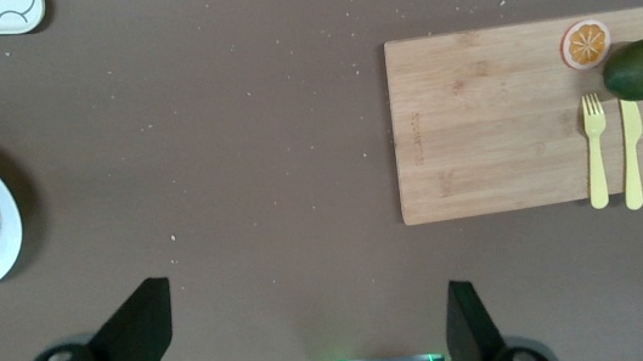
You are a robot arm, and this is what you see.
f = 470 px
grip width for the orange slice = 5.7cm
